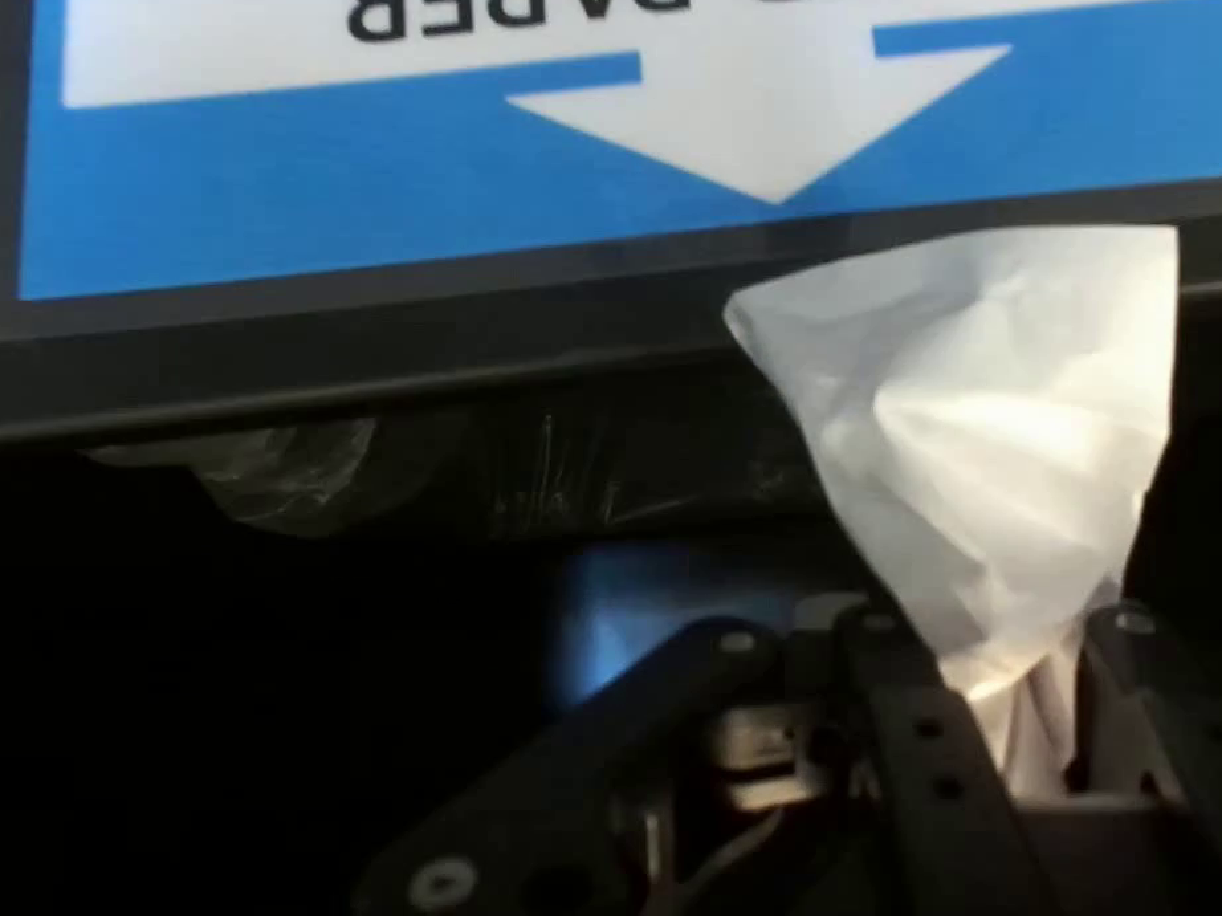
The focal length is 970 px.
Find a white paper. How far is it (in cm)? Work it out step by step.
Location: (961, 354)
Edges: (932, 243), (1120, 574)
Size in pixels = sqrt((1120 - 932)**2 + (574 - 243)**2) = 381 px
True size ~ 5.3 cm
Distance = focal length * true size / size in pixels = 970 * 5.3 / 381 = 13.5 cm
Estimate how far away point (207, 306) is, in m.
0.18
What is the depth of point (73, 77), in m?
0.18
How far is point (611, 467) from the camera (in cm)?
56.5
